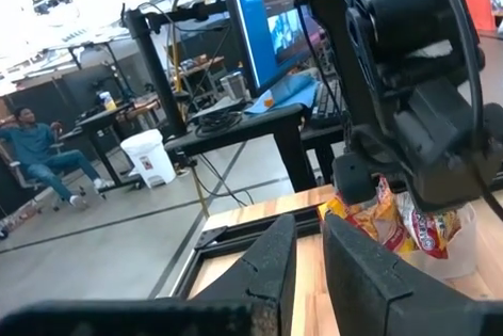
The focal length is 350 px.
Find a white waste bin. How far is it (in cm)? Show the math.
Position in the image: (143, 145)
Edges: (138, 133), (157, 183)
Apparent size = √((157 − 138)² + (183 − 133)²) = 53 px
Physical size ≈ 60.1 cm
Distance = focal length × physical size ÷ apparent size = 350 × 60.1 ÷ 53 = 396.9 cm
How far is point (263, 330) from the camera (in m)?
0.041
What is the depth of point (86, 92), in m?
4.233
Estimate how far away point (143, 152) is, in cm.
381.8
